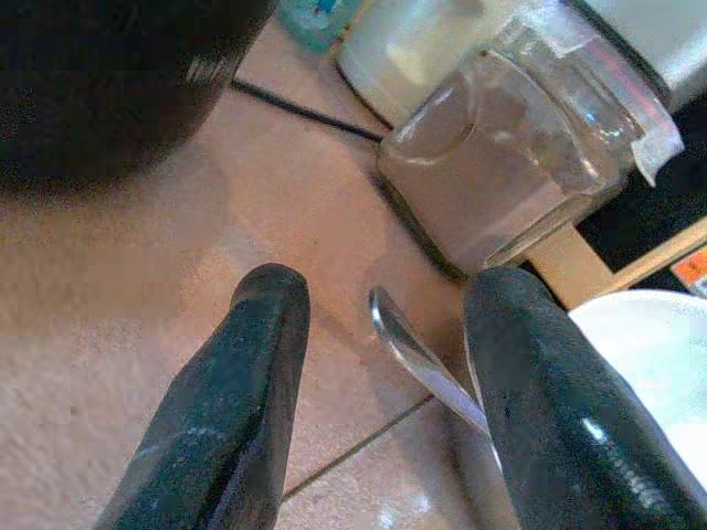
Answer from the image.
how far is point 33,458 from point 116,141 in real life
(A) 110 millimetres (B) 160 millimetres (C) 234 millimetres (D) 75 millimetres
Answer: (D) 75 millimetres
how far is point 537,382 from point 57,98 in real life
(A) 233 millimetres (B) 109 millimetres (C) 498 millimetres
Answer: (B) 109 millimetres
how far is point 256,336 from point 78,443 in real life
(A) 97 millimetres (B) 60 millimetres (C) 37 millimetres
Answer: (B) 60 millimetres
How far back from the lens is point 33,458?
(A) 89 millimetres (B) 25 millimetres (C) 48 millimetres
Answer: (A) 89 millimetres
